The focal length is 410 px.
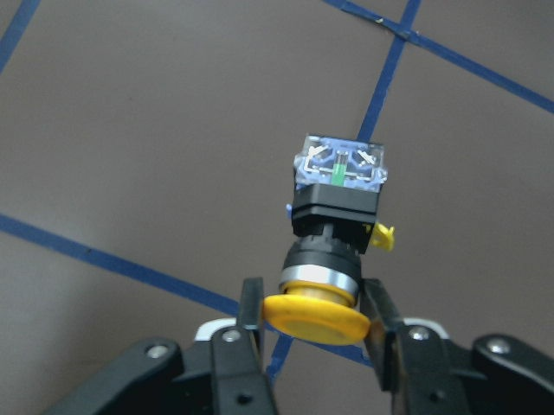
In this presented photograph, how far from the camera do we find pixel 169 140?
0.268 meters

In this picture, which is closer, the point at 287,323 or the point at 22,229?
the point at 287,323

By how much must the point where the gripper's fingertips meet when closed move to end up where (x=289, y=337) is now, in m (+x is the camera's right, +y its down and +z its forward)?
(-0.008, 0.049, 0.111)

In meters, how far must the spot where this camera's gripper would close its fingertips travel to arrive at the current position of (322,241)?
0.029

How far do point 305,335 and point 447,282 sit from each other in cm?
18.7

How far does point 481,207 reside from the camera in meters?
0.302

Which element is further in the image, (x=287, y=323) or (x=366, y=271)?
(x=366, y=271)

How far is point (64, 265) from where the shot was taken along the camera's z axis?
0.251 meters

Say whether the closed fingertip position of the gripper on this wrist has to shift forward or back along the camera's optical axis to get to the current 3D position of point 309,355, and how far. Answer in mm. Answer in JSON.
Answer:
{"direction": "forward", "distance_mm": 113}

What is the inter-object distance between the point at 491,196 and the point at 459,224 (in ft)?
0.113

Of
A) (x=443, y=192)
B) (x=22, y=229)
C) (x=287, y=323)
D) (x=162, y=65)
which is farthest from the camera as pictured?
(x=443, y=192)

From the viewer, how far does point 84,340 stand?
0.250m

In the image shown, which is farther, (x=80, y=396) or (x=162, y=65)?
(x=162, y=65)

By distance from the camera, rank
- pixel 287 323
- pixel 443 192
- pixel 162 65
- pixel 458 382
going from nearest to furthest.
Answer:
pixel 458 382 < pixel 287 323 < pixel 162 65 < pixel 443 192

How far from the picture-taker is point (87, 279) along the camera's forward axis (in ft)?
0.830

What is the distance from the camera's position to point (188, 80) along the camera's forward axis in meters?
0.274

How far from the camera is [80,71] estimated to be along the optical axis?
263 mm

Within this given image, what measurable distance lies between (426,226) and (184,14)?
0.741ft

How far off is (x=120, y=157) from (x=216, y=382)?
8.30 inches

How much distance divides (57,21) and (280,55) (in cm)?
14.8

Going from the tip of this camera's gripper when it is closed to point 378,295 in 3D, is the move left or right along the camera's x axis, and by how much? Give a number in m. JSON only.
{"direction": "right", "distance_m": 0.021}

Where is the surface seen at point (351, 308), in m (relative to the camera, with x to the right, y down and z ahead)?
(0.023, 0.035, 0.139)

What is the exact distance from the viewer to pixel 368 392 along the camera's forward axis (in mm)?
277

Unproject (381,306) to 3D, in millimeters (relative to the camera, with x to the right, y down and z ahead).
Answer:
(32, 33, 132)

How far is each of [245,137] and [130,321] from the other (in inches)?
5.54

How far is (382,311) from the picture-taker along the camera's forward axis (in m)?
0.129

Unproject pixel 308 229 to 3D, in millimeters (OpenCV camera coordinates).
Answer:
(9, 9, 155)
